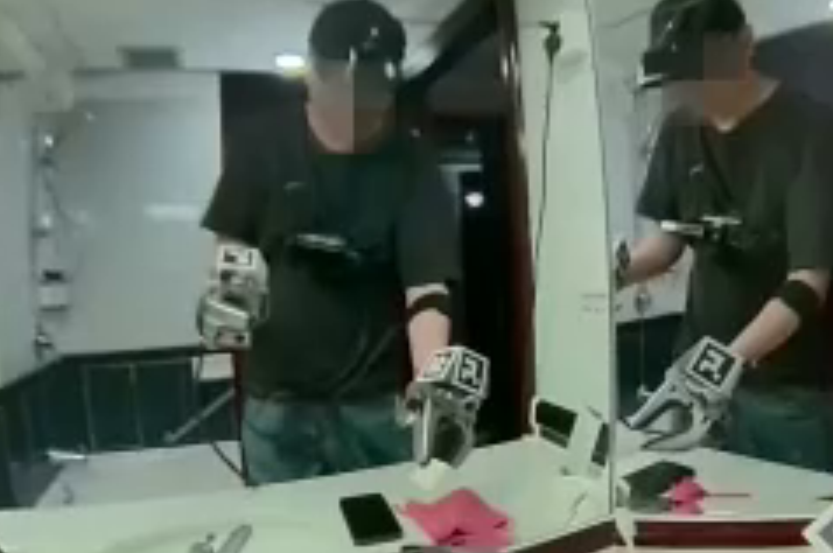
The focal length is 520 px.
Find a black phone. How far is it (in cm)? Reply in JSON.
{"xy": [372, 519], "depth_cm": 83.0}
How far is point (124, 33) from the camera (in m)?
1.735
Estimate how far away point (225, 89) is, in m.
1.623
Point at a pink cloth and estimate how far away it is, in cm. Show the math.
Pixel: (460, 519)
Opposite edges: (411, 521), (509, 521)
Apparent size = 509 - 411 = 98 px
Physical size: about 15.9 cm
Depth = focal length * physical size / apparent size = 520 * 15.9 / 98 = 84.4 cm
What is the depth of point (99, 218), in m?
2.110
